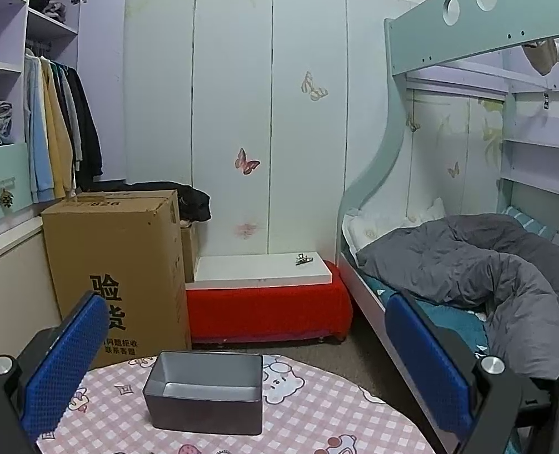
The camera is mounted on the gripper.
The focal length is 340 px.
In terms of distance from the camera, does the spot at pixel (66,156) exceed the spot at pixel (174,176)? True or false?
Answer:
False.
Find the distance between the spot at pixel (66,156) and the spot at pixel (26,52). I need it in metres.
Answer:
~0.48 m
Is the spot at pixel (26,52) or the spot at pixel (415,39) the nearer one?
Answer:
That's the spot at pixel (26,52).
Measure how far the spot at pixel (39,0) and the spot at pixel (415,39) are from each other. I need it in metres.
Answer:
I get 1.71 m.
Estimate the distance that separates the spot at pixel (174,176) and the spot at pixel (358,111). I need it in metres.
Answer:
1.01 m or so.
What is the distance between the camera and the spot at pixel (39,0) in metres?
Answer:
Looks like 0.96 m.
